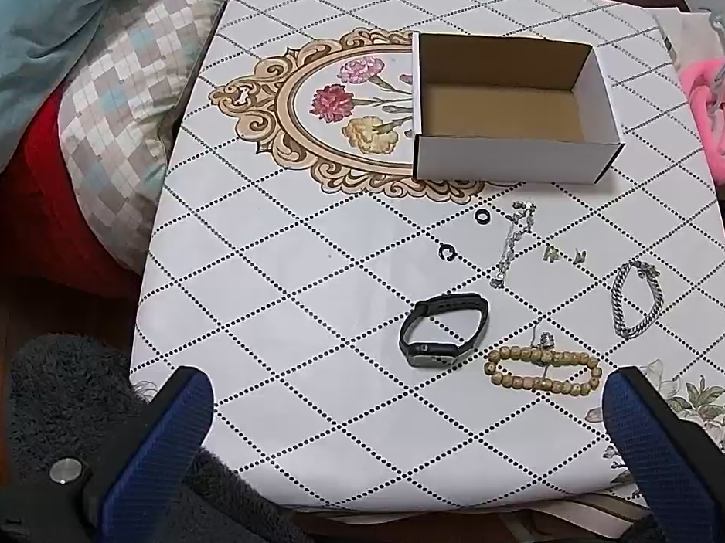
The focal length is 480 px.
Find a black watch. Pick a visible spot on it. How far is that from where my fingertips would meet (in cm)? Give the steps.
Where the fingertips would meet: at (404, 355), depth ≈ 13.1 cm
Black watch: at (423, 353), depth ≈ 36.7 cm
Forward = object depth - fingertip depth = 36.7 - 13.1 = 23.6 cm
Right of the fingertips ≈ 1.5 cm
Down from the fingertips ≈ 6.2 cm
Straight-line distance = √(forward² + right² + down²) = √(23.6² + 1.5² + 6.2²) = 24.4 cm
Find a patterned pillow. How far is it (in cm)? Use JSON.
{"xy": [123, 98], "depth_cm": 44.2}
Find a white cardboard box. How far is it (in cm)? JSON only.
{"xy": [501, 109], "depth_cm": 46.7}
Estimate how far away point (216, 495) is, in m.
0.295
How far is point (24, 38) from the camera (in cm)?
34.6
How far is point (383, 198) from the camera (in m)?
0.429
